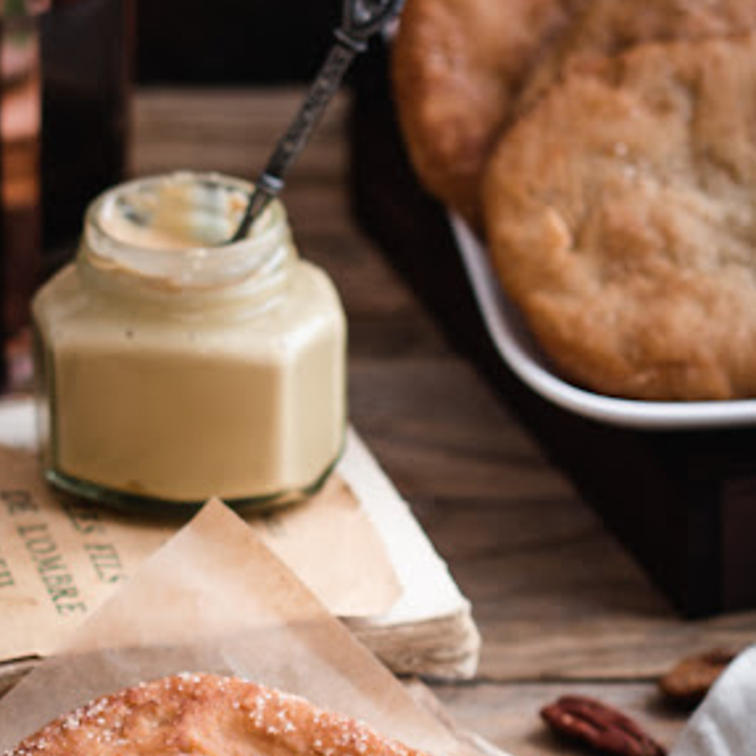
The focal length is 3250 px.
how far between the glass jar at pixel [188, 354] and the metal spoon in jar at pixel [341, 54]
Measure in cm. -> ~8.6 cm
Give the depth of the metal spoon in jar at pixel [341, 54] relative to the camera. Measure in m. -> ~0.832 m
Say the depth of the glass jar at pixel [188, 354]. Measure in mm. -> ~836 mm
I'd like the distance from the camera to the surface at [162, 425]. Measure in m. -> ~0.848 m
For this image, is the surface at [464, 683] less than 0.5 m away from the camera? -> no
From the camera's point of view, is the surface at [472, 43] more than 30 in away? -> yes
